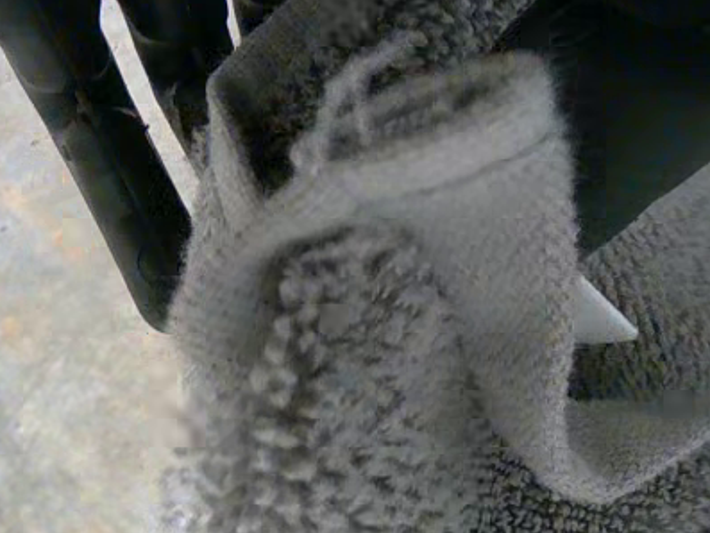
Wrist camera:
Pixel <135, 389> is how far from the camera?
Estimated at 0.645m.
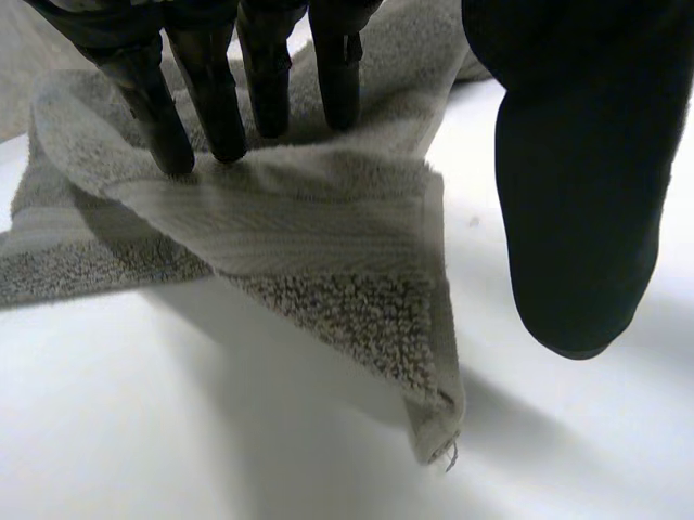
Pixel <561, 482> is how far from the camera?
Estimated at 0.152m.
